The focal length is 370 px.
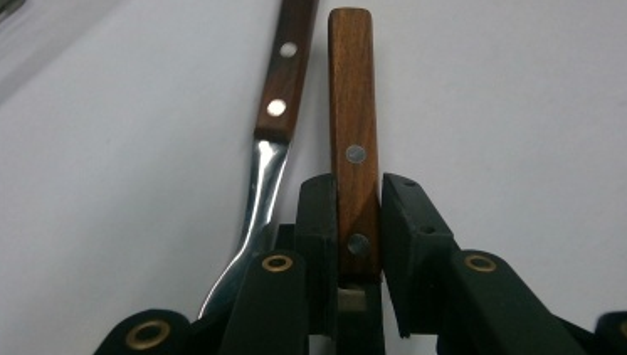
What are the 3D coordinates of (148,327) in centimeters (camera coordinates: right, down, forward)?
(-2.6, 2.4, 5.8)

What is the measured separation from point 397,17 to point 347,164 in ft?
0.321

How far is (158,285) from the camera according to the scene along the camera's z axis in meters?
0.107

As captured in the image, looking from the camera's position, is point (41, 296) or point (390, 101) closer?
point (41, 296)

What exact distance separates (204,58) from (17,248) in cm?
8.9

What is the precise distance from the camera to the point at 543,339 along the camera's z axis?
0.049 m

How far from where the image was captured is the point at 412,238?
0.071 metres

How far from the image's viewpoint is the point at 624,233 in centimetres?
12.0

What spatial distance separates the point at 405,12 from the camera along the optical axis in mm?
162

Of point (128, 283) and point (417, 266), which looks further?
point (128, 283)

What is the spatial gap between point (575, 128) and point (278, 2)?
0.133 metres

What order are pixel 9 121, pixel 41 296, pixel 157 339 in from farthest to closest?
pixel 9 121, pixel 41 296, pixel 157 339

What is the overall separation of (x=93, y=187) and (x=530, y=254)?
14.4 cm

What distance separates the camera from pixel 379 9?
16.2 centimetres

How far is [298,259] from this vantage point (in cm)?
6.8

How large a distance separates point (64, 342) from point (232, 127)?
8.1 centimetres

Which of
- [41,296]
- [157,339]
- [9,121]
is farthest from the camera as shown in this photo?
[9,121]

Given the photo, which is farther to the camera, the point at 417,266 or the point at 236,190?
the point at 236,190

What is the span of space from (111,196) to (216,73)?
0.192 ft

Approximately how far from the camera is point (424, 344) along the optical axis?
0.319ft

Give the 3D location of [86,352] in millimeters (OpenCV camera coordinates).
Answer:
(-61, 47, 99)

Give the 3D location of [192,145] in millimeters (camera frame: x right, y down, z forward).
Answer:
(-42, -11, 128)

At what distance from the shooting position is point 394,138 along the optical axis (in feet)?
0.435
